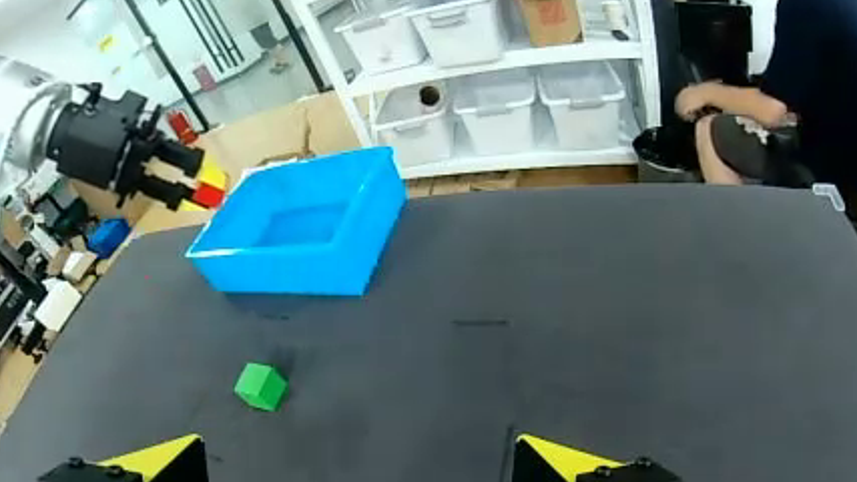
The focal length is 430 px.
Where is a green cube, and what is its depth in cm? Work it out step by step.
Position in the image: (257, 386)
Edge pixels: (238, 374), (283, 397)
Apparent size = √((283 - 238)² + (397 - 374)²) = 51 px
Actual size ≈ 4.5 cm
Depth = focal length × actual size / apparent size = 430 × 4.5 / 51 = 37.9 cm
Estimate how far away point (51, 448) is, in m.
0.45
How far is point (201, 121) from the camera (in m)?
3.68
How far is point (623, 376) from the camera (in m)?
0.26
